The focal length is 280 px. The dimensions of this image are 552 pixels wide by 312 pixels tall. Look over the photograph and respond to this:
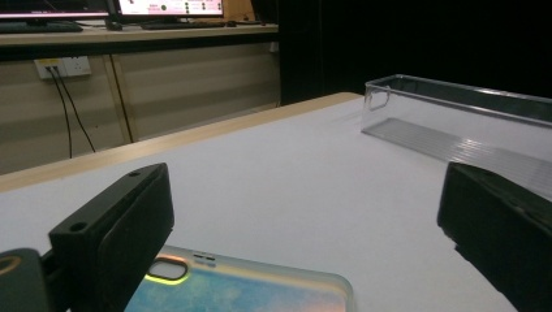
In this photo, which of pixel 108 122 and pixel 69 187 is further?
pixel 108 122

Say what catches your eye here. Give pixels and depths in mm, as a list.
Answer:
- case (261, 289): 187 mm

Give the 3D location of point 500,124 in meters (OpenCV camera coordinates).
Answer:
(0.229, -0.033, 0.287)

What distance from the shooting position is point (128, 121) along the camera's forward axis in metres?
1.360

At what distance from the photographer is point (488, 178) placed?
79mm

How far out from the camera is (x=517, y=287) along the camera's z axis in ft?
0.217

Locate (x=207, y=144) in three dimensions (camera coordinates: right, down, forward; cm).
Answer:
(-9.2, -1.5, 38.0)

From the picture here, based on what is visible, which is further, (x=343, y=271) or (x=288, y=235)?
(x=288, y=235)

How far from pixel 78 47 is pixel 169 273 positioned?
0.931m

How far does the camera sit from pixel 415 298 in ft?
0.595

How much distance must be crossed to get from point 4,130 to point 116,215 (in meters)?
1.393

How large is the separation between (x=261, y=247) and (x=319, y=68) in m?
1.339

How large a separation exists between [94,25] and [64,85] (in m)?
0.457

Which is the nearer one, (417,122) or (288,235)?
(288,235)

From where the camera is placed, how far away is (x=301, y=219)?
24.9 centimetres

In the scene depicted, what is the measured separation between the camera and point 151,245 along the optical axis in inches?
3.04

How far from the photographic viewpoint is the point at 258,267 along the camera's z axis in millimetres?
203

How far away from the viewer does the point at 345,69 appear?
1.310 m
